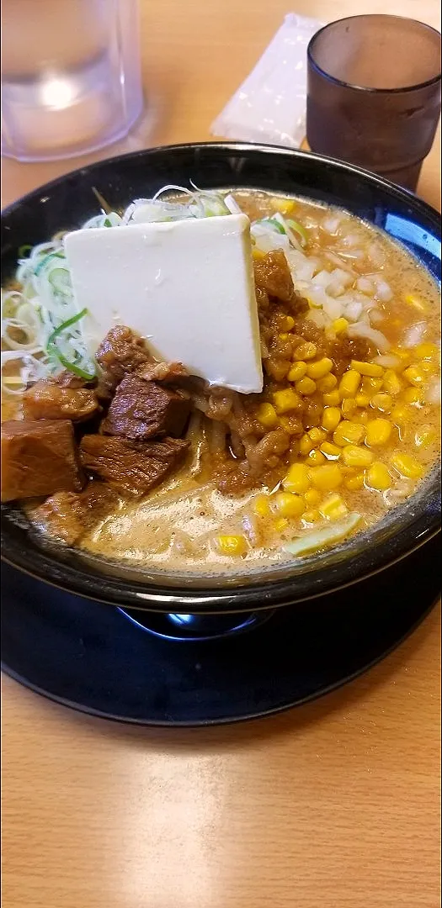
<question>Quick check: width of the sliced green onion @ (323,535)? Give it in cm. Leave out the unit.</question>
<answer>0.7</answer>
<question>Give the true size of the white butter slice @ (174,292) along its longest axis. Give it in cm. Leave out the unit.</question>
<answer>8.1</answer>
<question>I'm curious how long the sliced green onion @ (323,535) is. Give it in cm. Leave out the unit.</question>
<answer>3.2</answer>
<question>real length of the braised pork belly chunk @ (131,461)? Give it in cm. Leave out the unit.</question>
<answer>4.0</answer>
